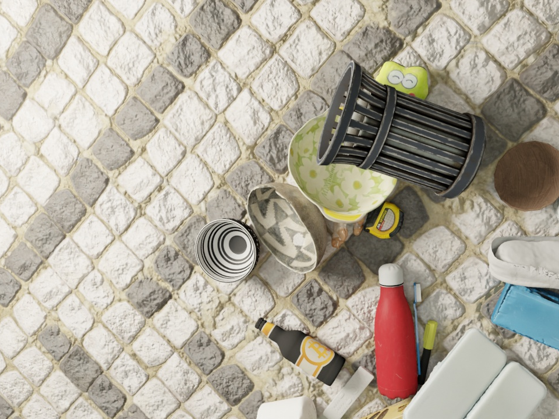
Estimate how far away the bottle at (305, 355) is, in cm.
101.1
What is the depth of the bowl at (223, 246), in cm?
100.5
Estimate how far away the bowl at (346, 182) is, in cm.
91.4
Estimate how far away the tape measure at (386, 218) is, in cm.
94.9
